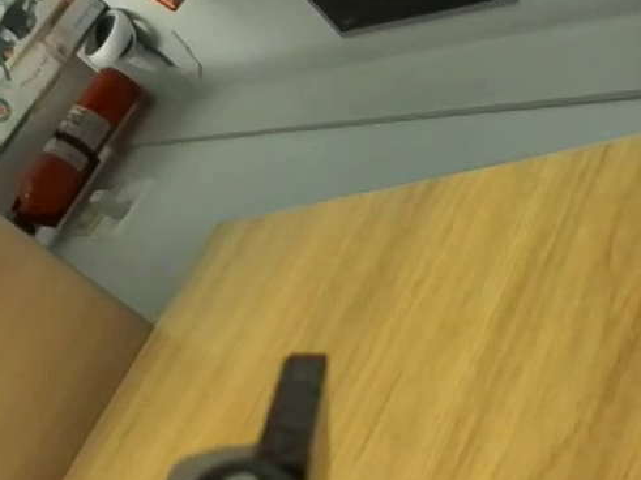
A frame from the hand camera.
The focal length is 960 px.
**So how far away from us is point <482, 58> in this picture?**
104.4 cm.

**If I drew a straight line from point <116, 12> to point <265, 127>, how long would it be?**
34.2 cm.

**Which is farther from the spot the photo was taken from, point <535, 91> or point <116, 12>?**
Point <116, 12>.

